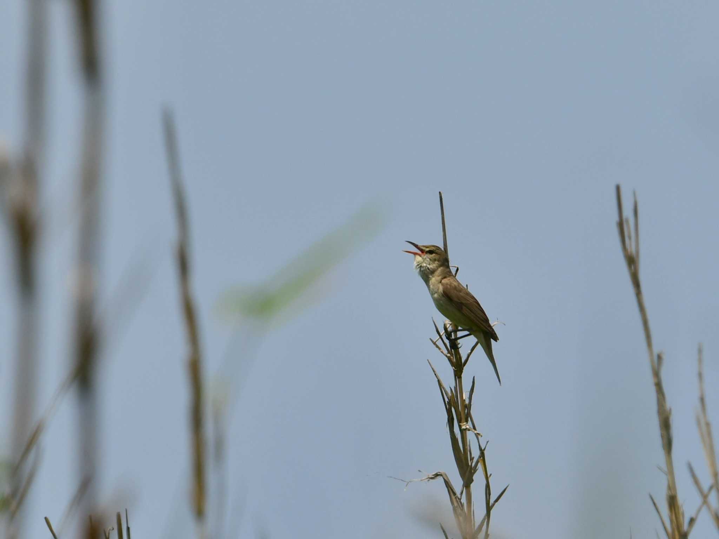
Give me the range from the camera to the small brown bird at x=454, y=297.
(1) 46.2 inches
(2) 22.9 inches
1
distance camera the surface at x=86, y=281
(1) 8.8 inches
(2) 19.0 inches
2
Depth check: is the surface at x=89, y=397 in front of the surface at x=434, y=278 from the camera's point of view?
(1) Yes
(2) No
1
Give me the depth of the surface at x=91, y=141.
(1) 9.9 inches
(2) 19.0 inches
2
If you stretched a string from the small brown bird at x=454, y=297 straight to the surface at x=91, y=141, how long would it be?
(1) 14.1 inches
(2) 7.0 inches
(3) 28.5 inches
3
